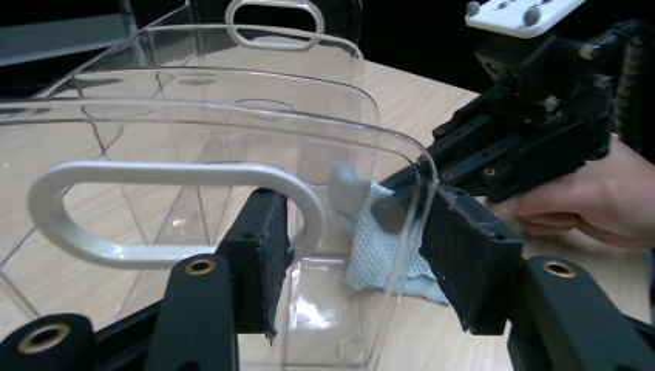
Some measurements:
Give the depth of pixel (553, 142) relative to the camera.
Approximately 16.7 centimetres.

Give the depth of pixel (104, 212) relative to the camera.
Approximately 25.6 centimetres.

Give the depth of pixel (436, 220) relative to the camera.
Approximately 8.8 centimetres.

